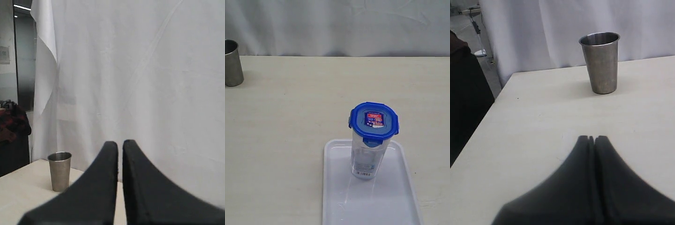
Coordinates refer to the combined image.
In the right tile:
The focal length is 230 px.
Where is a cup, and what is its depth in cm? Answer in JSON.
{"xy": [600, 62], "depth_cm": 48.3}
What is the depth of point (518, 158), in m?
0.393
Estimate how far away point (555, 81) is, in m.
0.621
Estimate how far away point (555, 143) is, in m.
0.412
